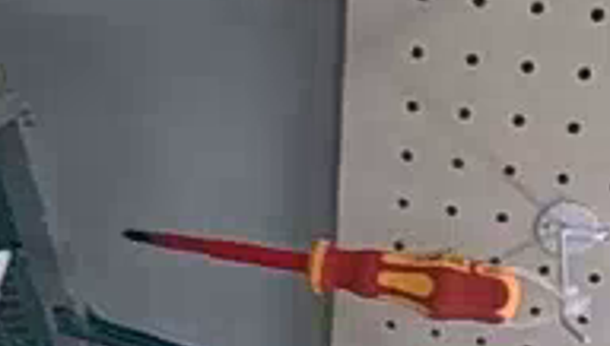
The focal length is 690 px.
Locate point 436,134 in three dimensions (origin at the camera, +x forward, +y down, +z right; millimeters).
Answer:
(382, -21, 73)

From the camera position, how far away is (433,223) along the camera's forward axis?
401mm

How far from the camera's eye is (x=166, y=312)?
21.18 inches

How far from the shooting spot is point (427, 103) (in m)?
0.377

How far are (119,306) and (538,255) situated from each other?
0.331 m

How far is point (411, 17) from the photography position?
1.194 ft

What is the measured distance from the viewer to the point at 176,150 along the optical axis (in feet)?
1.545

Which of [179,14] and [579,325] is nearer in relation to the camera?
[579,325]

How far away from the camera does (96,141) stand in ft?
1.620

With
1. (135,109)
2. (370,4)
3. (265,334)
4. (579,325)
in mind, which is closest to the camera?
(370,4)

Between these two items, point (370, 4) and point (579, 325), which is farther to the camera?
point (579, 325)

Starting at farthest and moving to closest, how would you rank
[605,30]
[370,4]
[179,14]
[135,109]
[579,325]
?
[135,109] → [179,14] → [579,325] → [370,4] → [605,30]

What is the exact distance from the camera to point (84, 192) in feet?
1.694

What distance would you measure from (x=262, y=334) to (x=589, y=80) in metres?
0.299

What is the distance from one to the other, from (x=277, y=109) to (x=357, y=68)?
0.232ft

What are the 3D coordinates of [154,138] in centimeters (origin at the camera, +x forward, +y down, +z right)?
(47.3, -2.2, -9.8)

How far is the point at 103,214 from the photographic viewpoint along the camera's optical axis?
517 millimetres

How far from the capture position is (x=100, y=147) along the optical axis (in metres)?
0.495

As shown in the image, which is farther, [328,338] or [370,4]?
[328,338]

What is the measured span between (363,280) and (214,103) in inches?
6.90

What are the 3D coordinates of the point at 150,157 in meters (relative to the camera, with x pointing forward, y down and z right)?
(0.480, -0.010, -0.102)

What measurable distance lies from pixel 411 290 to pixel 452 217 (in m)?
0.091

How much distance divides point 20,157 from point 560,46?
0.849ft
